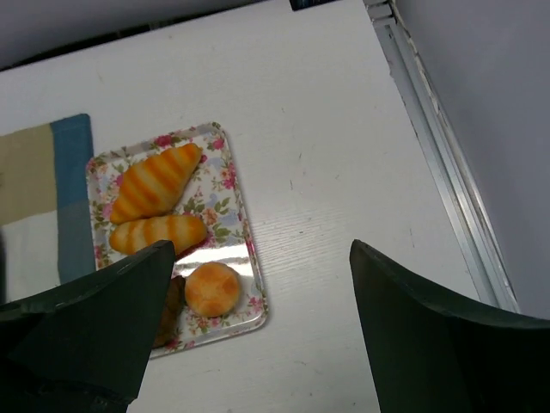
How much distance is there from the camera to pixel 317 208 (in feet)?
1.498

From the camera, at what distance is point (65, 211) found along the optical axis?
0.487 meters

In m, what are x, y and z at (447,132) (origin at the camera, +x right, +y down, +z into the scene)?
(0.256, -0.117, 0.497)

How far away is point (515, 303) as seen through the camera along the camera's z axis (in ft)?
1.361

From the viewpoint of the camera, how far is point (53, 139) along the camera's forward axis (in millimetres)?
523

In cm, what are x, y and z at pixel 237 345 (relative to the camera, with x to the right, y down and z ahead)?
(-4.7, 16.8, 42.1)

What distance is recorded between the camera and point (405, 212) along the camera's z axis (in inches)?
17.45

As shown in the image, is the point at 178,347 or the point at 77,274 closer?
the point at 178,347

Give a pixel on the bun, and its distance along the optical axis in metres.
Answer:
(212, 288), 0.402 metres

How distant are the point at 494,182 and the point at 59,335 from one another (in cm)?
50.2

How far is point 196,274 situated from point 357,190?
0.238m

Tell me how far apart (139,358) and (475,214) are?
46.5cm

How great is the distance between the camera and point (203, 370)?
417mm

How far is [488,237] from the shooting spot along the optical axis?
440mm

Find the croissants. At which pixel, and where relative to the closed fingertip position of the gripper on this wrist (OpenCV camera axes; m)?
[155, 181], offset (-0.150, -0.056, 0.289)

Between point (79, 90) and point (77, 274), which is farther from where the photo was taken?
point (79, 90)

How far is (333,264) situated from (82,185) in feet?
1.245

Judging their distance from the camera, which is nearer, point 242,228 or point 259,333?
point 259,333

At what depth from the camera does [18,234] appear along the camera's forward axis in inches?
19.14
